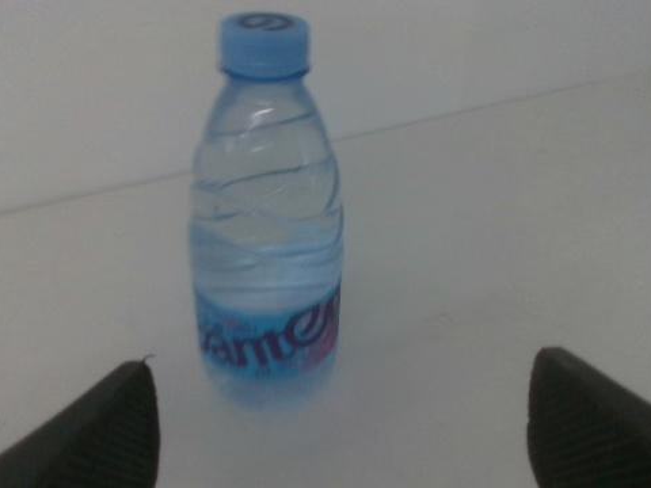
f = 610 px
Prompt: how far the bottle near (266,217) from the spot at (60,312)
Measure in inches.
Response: The segment joining the bottle near (266,217) and the spot at (60,312) has a length of 6.2 in.

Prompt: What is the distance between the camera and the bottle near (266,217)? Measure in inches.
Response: The bottle near (266,217) appears at a camera distance of 9.1 in.

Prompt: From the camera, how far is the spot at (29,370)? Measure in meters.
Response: The spot at (29,370) has a depth from the camera of 0.293 m.

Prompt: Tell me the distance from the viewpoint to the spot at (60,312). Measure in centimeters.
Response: Along the camera's viewing axis, the spot at (60,312) is 32.6 cm out.

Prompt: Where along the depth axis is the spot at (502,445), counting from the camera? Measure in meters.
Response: From the viewpoint of this photo, the spot at (502,445) is 0.268 m away.

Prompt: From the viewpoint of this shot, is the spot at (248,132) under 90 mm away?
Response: no

